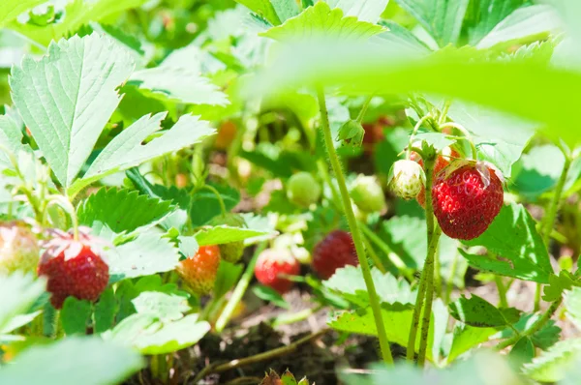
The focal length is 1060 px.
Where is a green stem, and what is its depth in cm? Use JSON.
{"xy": [354, 229], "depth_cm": 42.3}
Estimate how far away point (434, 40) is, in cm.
53.8
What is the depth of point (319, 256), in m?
0.597
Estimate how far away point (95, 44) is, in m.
0.463
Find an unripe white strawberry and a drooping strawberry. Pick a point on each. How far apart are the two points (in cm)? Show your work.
Unripe white strawberry: at (407, 179), depth ≈ 40.7 cm
Drooping strawberry: at (467, 198), depth ≈ 40.1 cm
Offset across the image ≈ 2.3 cm
Depth offset = 40.7 - 40.1 = 0.6 cm
Straight-line distance = √(offset across the image² + depth offset²) = √(2.3² + 0.6²) = 2.4 cm
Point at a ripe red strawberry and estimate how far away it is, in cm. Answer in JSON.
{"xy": [74, 268], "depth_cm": 36.6}
